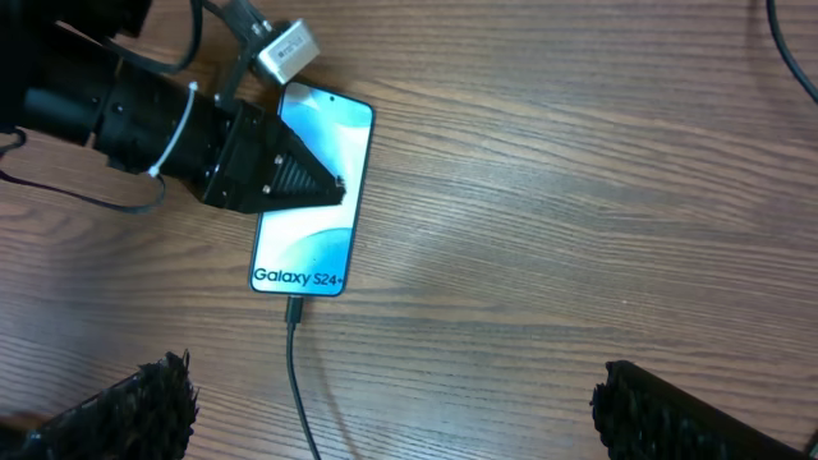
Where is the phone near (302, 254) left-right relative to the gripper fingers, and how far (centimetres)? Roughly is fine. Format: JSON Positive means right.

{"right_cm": -8}

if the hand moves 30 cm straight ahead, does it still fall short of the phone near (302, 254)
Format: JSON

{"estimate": false}

